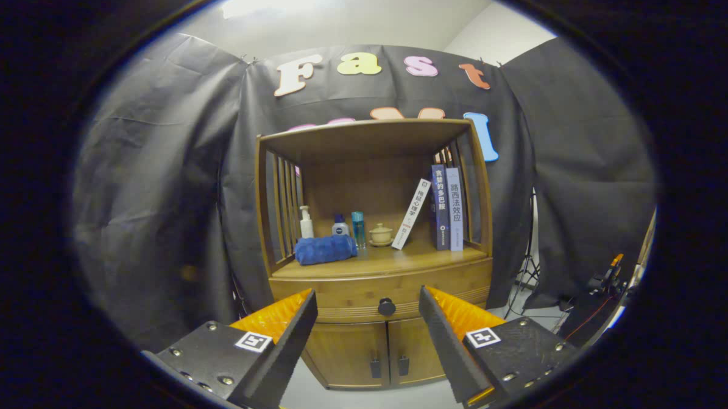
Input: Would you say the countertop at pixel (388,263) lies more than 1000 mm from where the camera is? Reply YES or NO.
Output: NO.
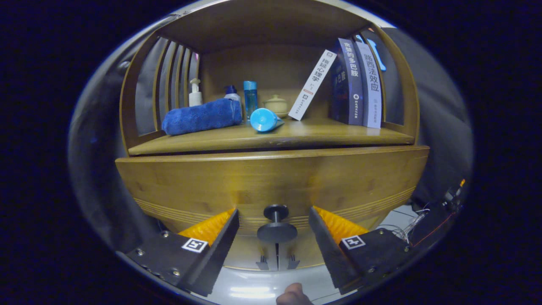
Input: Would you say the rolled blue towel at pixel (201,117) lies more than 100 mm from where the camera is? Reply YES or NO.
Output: YES.
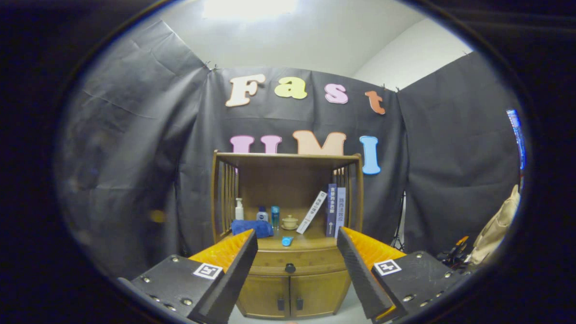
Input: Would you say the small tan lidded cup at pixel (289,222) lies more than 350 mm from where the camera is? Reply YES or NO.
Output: YES.
